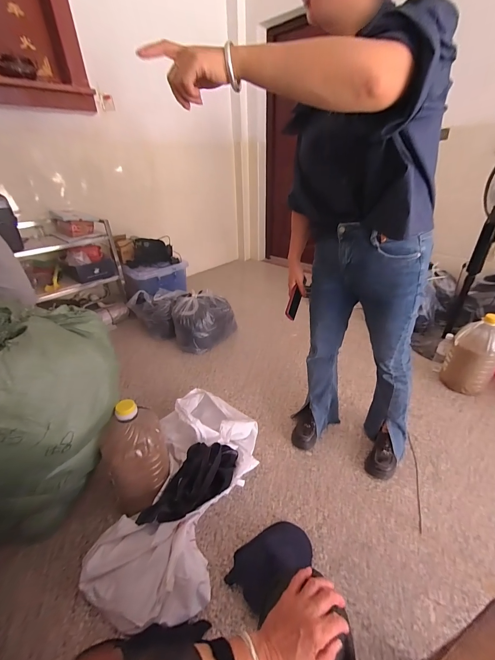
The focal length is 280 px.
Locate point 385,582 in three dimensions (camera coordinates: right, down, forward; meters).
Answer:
(0.391, 0.716, 0.800)

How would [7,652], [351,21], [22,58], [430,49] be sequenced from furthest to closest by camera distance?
[22,58] > [7,652] > [351,21] > [430,49]

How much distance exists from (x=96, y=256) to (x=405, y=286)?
1694 mm

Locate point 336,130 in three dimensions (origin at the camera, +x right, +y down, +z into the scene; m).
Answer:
(0.190, -0.428, 0.602)

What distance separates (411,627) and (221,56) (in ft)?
4.27

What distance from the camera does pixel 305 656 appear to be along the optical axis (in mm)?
364

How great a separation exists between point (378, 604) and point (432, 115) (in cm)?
117.9

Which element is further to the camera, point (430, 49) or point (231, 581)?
point (231, 581)

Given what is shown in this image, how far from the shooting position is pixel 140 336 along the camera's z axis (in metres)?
1.84

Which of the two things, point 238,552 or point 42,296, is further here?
point 42,296

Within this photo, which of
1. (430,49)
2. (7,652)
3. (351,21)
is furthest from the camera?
(7,652)

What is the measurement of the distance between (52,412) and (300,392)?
3.450 feet

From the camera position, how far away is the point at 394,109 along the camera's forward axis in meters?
0.45

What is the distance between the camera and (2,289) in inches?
42.49

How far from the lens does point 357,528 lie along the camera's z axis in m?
0.91

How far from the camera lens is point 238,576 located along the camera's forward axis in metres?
0.80

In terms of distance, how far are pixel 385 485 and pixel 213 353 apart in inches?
42.49

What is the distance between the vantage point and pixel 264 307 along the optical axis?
2.26 m

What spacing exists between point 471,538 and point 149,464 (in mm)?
1030

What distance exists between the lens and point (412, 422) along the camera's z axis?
126.1 centimetres

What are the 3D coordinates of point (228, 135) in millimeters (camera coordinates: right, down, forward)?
(-163, -1682, 2425)

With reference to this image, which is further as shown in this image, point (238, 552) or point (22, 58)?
point (22, 58)

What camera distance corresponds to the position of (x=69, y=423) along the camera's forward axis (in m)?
0.72
